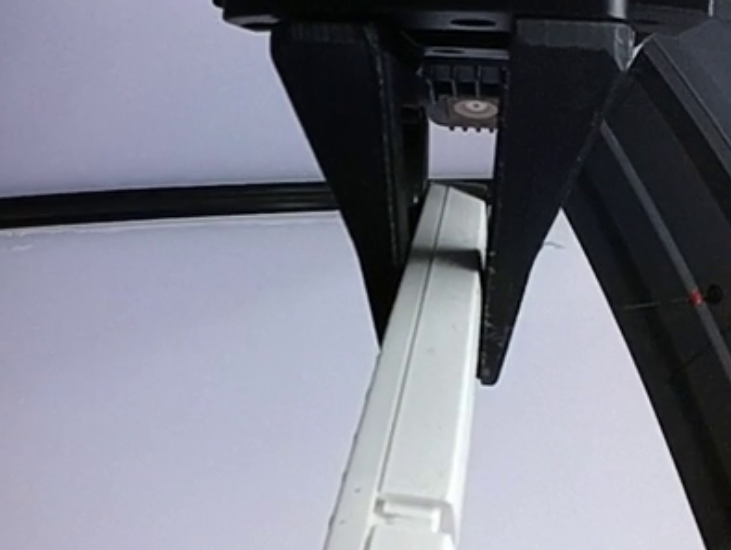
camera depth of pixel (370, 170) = 4.4 in.
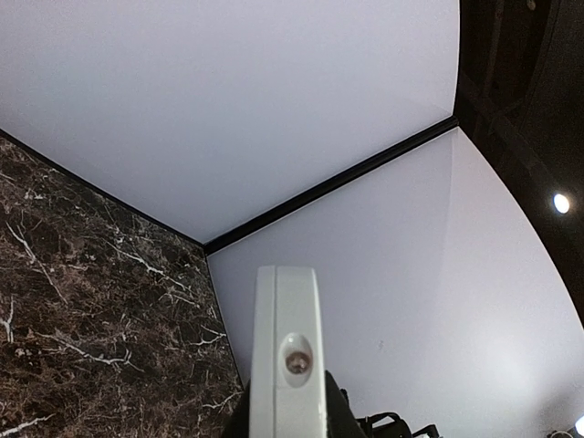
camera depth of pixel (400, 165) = 36.8 in.
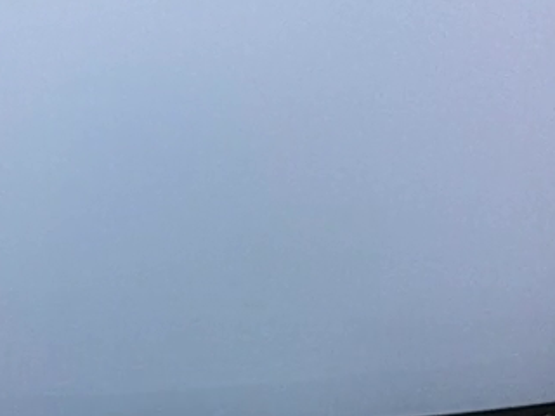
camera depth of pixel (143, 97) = 16.7 in.
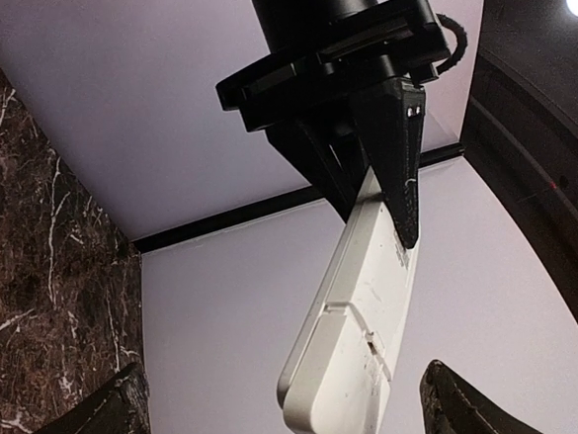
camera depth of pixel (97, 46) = 17.9 in.
